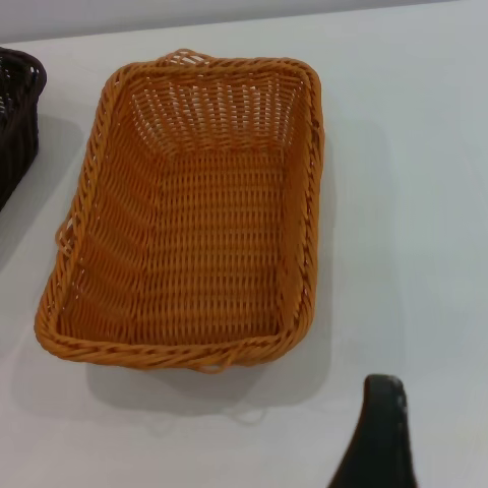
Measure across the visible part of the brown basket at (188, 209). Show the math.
Physical span ≈ 19.7 cm
Edge pixels: (73, 201), (318, 223)
Span in pixels = √((318 - 73)² + (223 - 201)²) = 246 px
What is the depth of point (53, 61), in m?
0.70
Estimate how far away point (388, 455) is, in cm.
9.5
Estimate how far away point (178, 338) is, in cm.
50.8
